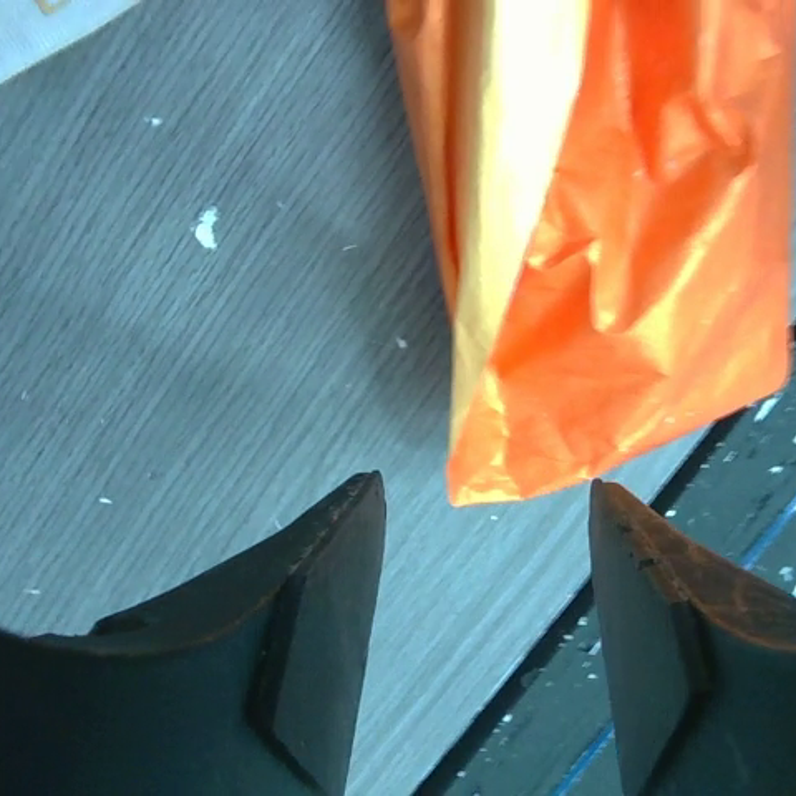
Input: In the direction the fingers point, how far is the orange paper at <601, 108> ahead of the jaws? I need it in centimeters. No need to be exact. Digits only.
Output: 7
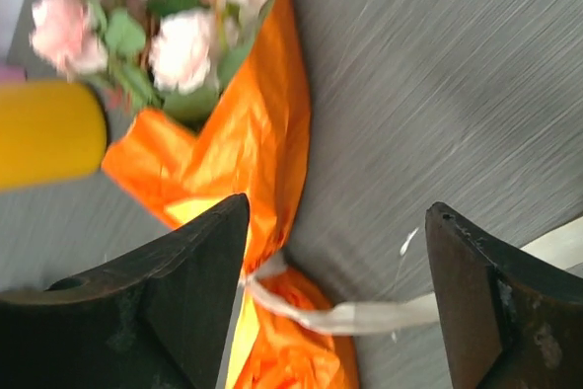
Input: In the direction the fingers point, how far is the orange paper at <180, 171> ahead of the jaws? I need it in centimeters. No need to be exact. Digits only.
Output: 10
